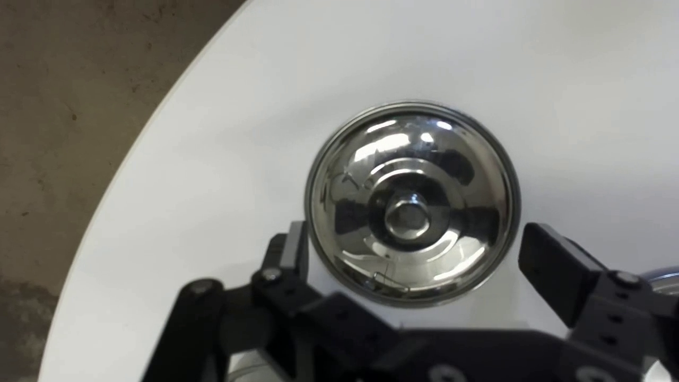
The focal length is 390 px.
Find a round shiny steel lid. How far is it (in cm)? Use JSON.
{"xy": [414, 186], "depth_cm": 17.6}
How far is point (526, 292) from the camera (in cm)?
18.0
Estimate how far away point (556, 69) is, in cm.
16.4
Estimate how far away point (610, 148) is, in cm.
16.5
